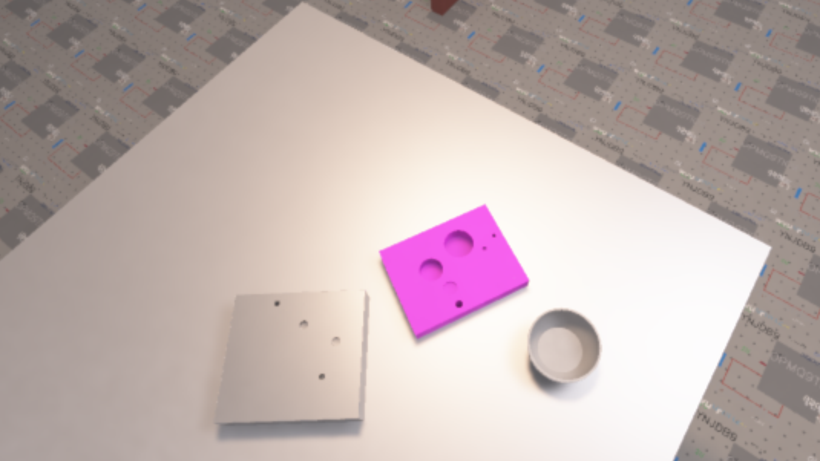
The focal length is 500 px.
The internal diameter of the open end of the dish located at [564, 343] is 7.2 centimeters.
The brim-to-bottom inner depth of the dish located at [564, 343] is 3.0 centimeters.
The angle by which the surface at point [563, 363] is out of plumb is 88 deg.
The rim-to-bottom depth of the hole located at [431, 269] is 1.6 centimeters.
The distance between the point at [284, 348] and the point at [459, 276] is 20.3 centimeters.
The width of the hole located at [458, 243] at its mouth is 3.5 centimeters.
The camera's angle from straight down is 25 deg.
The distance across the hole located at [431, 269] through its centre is 2.8 centimeters.
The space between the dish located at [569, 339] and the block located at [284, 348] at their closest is 17.3 centimeters.
